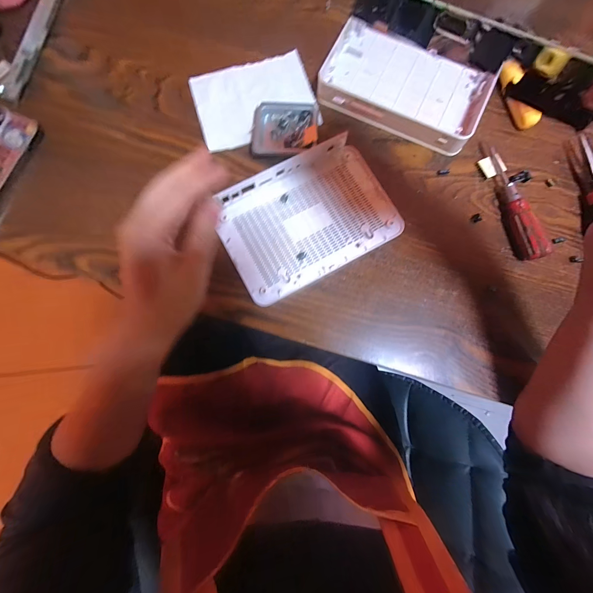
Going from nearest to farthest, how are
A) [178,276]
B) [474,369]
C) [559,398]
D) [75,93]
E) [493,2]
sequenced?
1. [178,276]
2. [559,398]
3. [474,369]
4. [75,93]
5. [493,2]

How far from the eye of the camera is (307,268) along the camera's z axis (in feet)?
0.941

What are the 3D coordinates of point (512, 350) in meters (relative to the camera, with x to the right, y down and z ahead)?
(0.225, 0.056, 0.285)

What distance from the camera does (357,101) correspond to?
0.304 metres

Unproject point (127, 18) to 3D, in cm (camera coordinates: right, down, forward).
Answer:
(-20.4, -33.6, 33.1)

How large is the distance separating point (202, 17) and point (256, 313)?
1.223 feet

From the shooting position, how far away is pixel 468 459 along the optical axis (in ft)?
1.488

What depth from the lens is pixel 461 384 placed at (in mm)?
274

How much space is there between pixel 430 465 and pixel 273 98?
624mm

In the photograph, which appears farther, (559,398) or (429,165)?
(429,165)

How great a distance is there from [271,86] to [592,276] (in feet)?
1.160

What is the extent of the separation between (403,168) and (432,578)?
34.7 centimetres

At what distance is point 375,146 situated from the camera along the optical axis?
322mm

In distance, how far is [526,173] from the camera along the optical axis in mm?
303

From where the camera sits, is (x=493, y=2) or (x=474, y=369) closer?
(x=474, y=369)

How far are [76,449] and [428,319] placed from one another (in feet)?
1.063

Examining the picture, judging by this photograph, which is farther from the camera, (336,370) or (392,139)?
(336,370)

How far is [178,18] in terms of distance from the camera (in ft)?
1.106

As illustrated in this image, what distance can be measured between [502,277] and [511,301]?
2.6 cm

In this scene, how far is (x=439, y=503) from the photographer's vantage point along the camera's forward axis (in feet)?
1.524

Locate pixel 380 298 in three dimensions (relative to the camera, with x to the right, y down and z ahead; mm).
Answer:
(88, 3, 288)

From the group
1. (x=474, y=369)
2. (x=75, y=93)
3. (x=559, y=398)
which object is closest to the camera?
(x=559, y=398)

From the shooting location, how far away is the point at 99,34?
0.326 m
